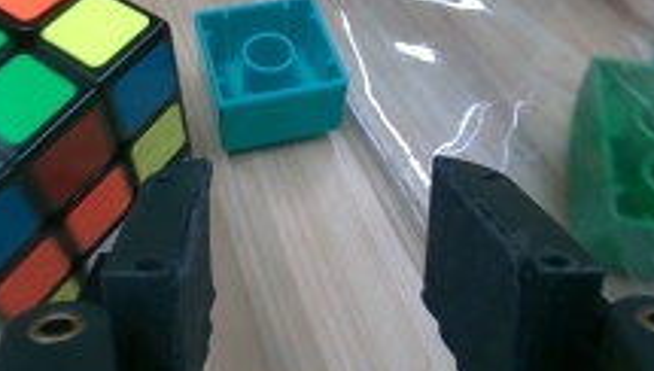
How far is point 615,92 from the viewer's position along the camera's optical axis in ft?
0.534

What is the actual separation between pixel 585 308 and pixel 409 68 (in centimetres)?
12.6

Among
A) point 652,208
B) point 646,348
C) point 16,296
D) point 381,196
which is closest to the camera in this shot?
point 646,348

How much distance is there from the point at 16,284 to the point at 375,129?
0.099 meters

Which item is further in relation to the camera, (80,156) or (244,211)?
(244,211)

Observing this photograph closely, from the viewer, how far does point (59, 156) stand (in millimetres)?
107

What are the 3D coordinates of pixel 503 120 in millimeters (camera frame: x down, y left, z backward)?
(-18, -47, -184)

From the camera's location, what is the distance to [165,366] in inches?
2.78

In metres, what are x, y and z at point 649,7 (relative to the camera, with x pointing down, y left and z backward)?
(-0.053, -0.095, -0.204)

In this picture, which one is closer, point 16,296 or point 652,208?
point 16,296

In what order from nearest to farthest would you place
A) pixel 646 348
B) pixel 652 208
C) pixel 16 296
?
pixel 646 348
pixel 16 296
pixel 652 208

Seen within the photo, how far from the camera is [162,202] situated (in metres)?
0.085

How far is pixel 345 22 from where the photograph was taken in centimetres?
19.8

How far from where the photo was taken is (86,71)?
10.8cm

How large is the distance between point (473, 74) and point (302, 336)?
0.091 m

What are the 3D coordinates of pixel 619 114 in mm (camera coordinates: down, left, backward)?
(-17, -67, -160)

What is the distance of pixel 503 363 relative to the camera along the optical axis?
0.077m

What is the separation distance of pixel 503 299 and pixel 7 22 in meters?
0.093

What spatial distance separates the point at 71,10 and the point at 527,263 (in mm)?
89

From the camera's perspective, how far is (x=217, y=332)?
14.5 centimetres

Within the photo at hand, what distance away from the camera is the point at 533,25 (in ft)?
0.670

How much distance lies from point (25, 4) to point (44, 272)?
0.159 feet

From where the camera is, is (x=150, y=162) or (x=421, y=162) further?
(x=421, y=162)
